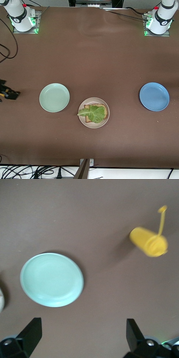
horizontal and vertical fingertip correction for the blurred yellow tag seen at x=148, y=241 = right by 13.3 cm; up by 10.2 cm
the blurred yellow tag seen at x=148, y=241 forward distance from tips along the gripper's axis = 17.1 cm
